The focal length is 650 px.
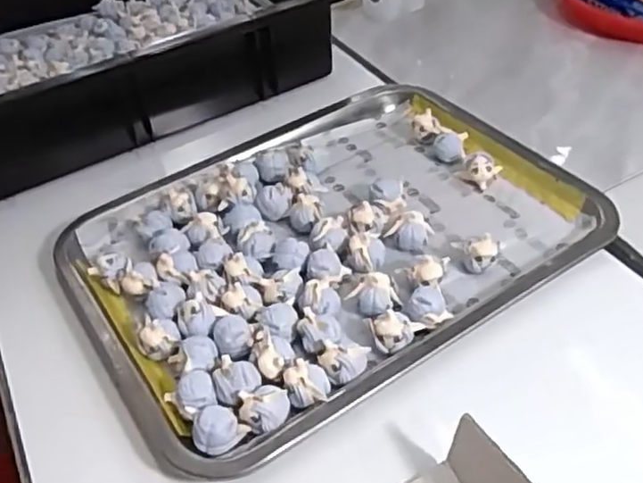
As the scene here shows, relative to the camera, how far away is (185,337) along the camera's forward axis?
38.7 cm

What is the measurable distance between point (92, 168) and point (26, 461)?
0.924 ft

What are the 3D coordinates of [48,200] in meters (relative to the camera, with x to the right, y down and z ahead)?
(-0.227, -0.034, 0.542)

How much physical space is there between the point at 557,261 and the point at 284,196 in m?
0.192

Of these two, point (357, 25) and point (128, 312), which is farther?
point (357, 25)

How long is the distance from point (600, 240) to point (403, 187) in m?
0.141

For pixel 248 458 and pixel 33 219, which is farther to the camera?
pixel 33 219

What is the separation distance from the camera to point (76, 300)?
0.424m

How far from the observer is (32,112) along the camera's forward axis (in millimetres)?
658

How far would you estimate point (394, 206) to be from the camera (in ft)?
1.540

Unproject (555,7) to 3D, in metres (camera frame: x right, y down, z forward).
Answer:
(0.242, -0.242, 0.688)

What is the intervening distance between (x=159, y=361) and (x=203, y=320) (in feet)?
0.126

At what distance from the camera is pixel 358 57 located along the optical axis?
0.678 metres

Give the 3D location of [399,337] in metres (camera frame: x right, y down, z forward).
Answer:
(0.044, 0.055, 0.374)

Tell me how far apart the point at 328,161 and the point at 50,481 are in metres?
0.305

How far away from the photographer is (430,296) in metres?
0.388

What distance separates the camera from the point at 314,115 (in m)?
0.559

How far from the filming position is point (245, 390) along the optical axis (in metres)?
0.353

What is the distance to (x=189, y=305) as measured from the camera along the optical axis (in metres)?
0.395

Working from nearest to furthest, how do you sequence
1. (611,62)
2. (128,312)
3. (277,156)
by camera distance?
(128,312) → (277,156) → (611,62)

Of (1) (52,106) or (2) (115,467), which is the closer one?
(2) (115,467)

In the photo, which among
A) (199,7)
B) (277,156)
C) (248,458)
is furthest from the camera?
(199,7)

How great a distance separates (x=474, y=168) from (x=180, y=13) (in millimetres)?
426
